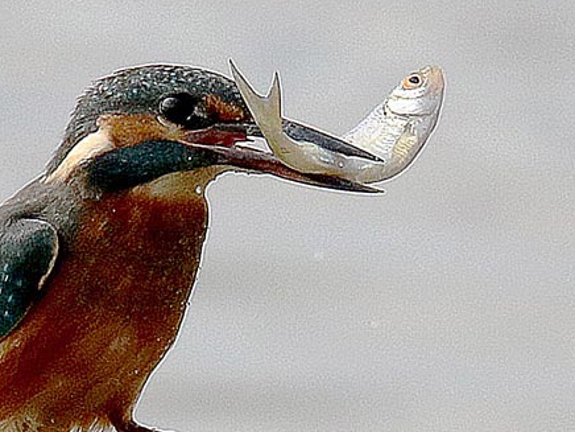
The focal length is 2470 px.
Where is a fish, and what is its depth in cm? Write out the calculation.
Position in the image: (372, 134)
Edge pixels: (264, 134), (435, 126)
Size in the image = sqrt((435 - 264)**2 + (134 - 126)**2) = 171 px
Actual size ~ 3.8 cm
Distance from the camera = focal length * actual size / size in the image = 2470 * 3.8 / 171 = 54.9 cm
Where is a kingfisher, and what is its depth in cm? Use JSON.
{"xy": [81, 271], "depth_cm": 54.5}
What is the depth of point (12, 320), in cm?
55.2
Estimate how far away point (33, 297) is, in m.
0.549
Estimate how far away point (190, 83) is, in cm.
53.8
